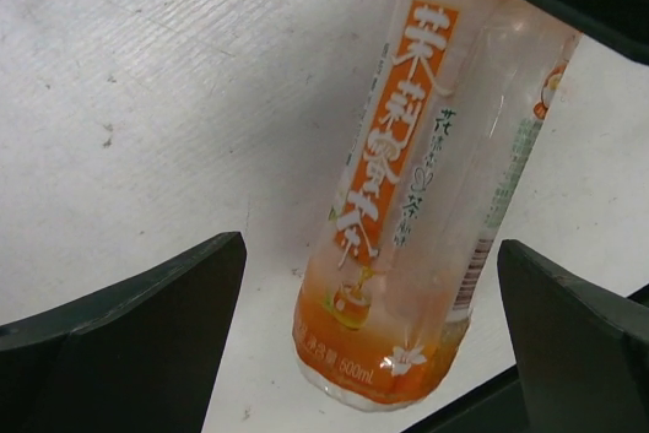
Does the red-and-yellow label @ [430, 25] sit on the left-hand side of the gripper in this picture? Yes or no?

No

how far ahead along the gripper direction is the red-and-yellow label @ [430, 25]

4.0 cm

